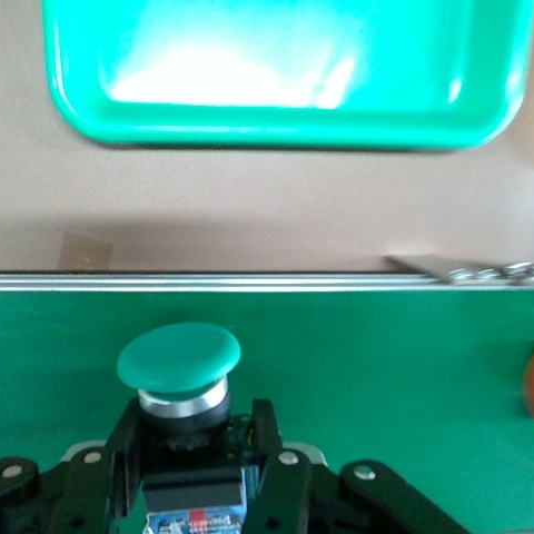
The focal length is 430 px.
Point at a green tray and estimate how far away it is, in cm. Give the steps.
Position in the image: (207, 125)
Opposite edges: (47, 75), (526, 75)
Apparent size = 526 - 47 = 479 px
Actual size ~ 25.5 cm
Distance from the camera = focal length * actual size / apparent size = 430 * 25.5 / 479 = 22.9 cm
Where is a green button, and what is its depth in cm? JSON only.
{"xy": [180, 374], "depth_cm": 13.4}
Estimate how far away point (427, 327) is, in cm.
21.3
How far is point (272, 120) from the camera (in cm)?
23.4
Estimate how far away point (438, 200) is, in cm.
27.3
